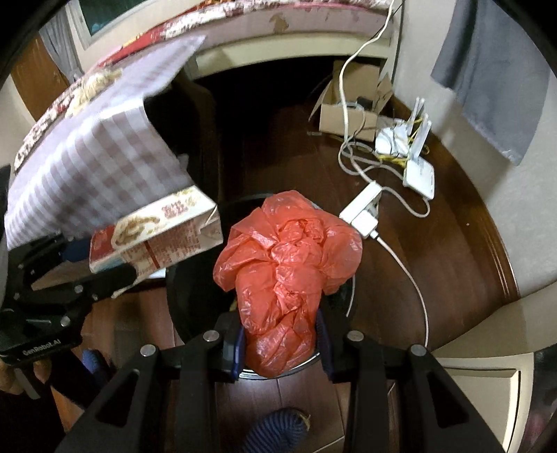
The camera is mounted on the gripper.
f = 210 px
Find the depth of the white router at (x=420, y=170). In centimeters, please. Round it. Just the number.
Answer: 52
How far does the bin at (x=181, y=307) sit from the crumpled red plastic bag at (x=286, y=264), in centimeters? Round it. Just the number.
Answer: 21
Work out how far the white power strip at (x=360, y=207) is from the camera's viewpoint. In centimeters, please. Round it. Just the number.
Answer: 47
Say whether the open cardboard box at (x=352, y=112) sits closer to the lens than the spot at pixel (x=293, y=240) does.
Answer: No.
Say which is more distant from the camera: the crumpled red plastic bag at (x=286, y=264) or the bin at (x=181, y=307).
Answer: bin
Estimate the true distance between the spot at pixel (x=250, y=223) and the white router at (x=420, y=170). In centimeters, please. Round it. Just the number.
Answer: 63
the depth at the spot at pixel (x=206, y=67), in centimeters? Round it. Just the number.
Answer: 50
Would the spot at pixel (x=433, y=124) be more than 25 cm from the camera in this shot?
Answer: Yes.
